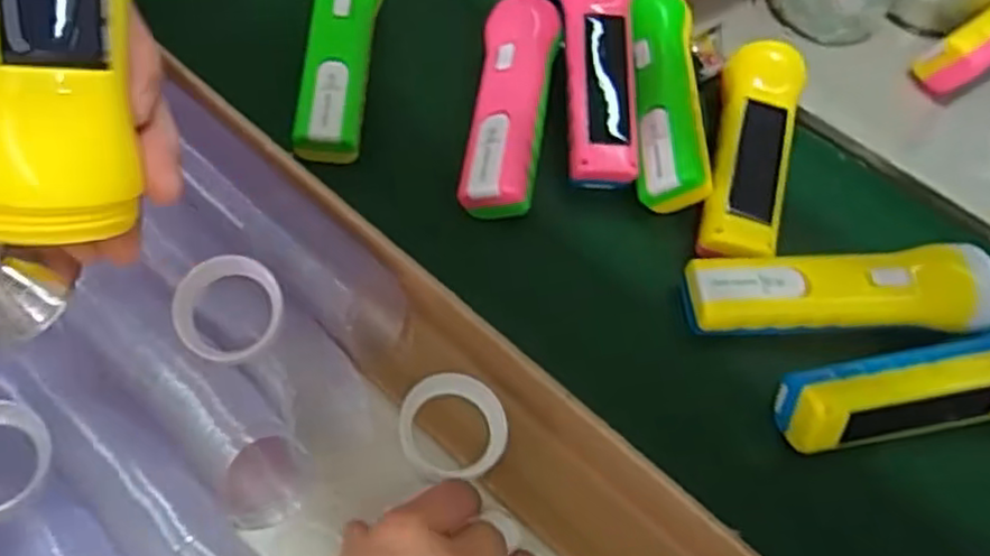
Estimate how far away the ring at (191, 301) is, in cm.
39.0
